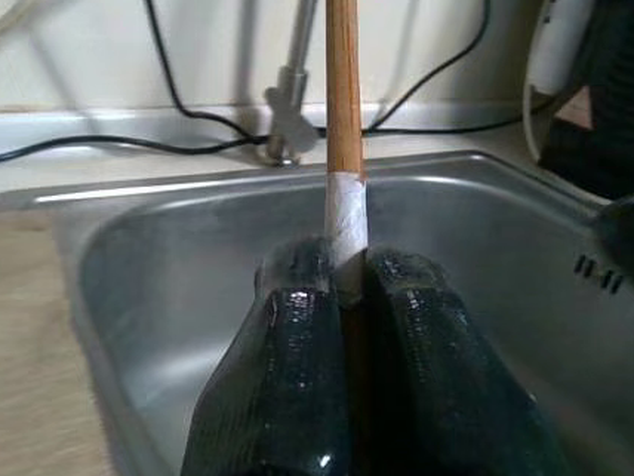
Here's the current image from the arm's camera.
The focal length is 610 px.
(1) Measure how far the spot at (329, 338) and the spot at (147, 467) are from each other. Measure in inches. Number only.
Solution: 8.5
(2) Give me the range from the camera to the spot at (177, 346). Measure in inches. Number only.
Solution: 21.0
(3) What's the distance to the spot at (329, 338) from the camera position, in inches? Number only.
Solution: 2.8
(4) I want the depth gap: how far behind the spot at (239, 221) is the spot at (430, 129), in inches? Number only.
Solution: 8.5
